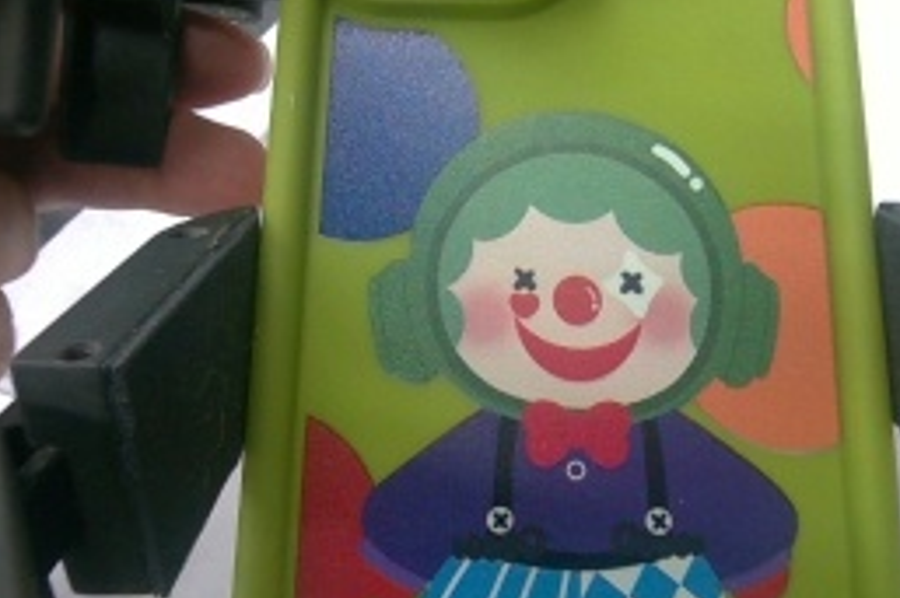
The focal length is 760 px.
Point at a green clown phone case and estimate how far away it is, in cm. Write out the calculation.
Pixel: (569, 498)
Opposite edges: (264, 265), (873, 265)
Apparent size = 873 − 264 = 609 px
Actual size ≈ 6.7 cm
Depth = focal length × actual size ÷ apparent size = 760 × 6.7 ÷ 609 = 8.4 cm
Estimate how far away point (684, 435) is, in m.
0.079
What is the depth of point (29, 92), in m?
0.091
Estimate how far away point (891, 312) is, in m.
0.082
